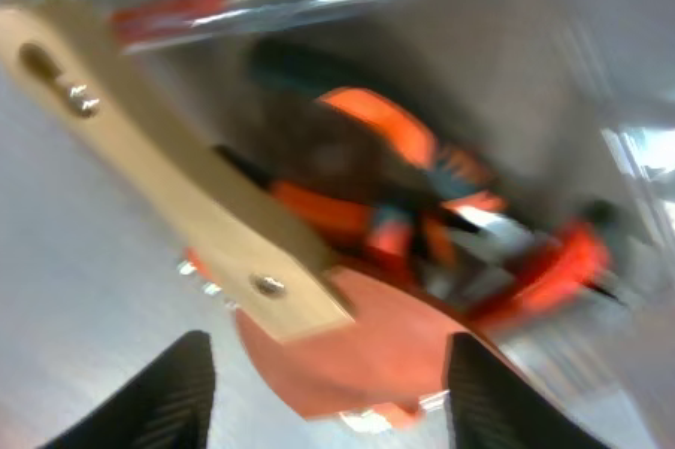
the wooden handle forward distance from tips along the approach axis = 43mm
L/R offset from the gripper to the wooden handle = 17mm left
